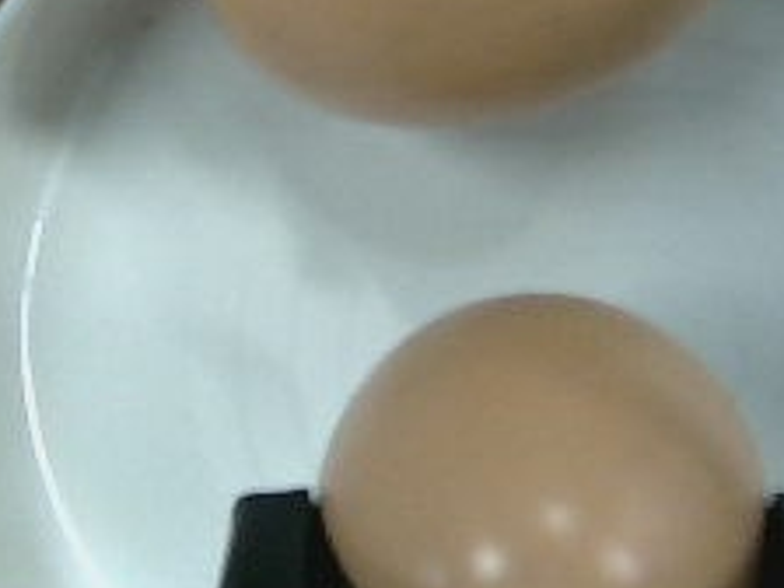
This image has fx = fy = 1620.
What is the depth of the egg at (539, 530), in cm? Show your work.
Physical size ≈ 3.8 cm
Endpoints: (327, 530), (761, 530)
Apparent size = 761 - 327 = 434 px
Depth = focal length · physical size / apparent size = 1620 · 3.8 / 434 = 14.2 cm
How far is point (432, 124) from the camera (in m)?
0.171
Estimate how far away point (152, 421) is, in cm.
20.6
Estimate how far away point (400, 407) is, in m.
0.146
